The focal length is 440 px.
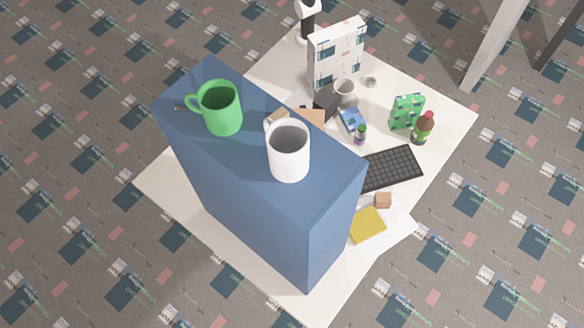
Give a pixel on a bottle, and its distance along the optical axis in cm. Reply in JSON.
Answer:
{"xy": [422, 128], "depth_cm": 145.3}

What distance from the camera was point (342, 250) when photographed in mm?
1357

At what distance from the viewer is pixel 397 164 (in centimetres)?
149.9

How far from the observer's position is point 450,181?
2.430 m

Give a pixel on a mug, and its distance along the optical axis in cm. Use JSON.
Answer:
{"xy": [217, 100], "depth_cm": 89.8}

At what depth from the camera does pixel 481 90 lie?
2711mm

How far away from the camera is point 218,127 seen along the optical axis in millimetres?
860

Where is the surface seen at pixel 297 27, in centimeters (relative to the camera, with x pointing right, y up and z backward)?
(2.3, 56.9, -182.4)

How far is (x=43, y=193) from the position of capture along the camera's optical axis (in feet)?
8.073

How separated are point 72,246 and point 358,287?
4.946 ft

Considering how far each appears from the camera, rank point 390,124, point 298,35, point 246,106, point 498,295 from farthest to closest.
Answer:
1. point 498,295
2. point 298,35
3. point 390,124
4. point 246,106

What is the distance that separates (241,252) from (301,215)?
0.637 metres

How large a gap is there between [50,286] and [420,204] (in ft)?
6.456

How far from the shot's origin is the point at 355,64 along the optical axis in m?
1.591

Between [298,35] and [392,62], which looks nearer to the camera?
[298,35]

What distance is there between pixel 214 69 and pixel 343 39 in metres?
0.610

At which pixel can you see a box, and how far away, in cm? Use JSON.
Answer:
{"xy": [326, 103], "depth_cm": 153.4}

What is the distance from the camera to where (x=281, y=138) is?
0.828 metres

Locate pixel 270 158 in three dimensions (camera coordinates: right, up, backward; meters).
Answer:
(-0.038, 0.010, -0.783)

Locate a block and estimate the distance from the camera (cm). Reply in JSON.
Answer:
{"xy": [382, 200], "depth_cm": 139.7}

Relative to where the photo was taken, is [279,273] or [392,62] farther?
[392,62]
